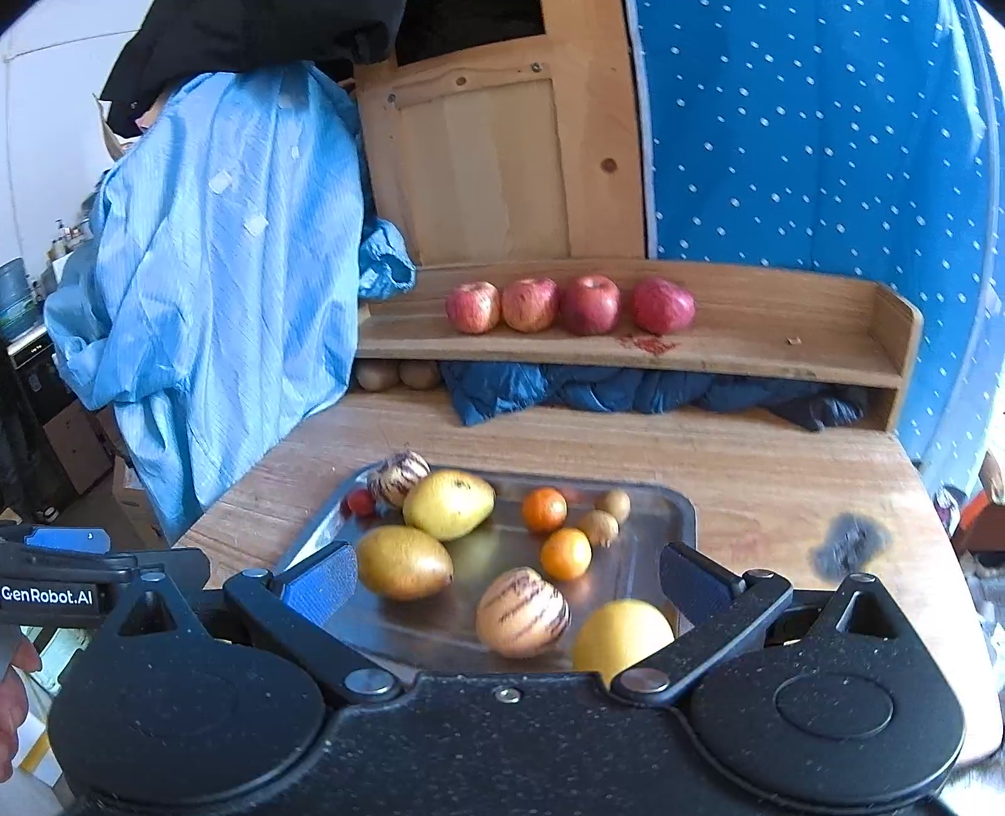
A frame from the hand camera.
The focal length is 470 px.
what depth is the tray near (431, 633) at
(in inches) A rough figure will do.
About 11 in.

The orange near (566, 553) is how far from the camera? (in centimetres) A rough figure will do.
The depth is 30 cm.

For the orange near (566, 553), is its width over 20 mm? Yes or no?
yes

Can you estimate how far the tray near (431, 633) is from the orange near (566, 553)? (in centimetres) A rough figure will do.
Approximately 10 cm.

